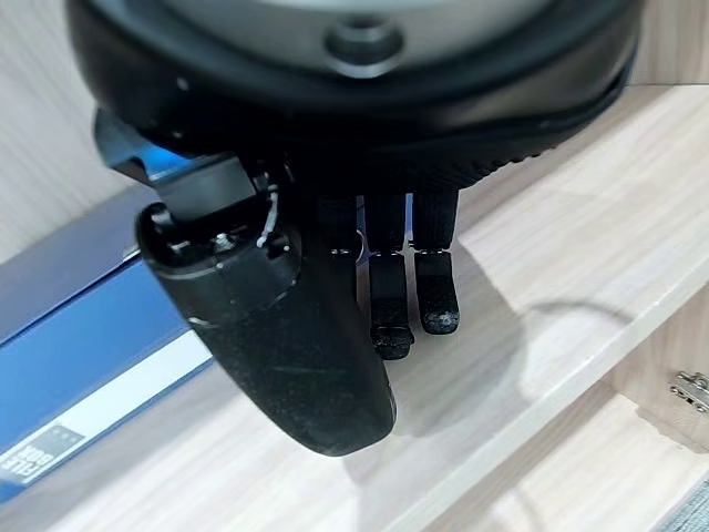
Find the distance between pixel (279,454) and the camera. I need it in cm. About 13 centimetres
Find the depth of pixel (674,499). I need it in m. About 0.31 metres
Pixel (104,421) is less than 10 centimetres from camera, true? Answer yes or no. No
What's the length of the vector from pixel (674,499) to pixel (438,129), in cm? About 46 centimetres
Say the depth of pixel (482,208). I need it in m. About 0.19 metres
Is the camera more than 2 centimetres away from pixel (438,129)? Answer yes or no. Yes
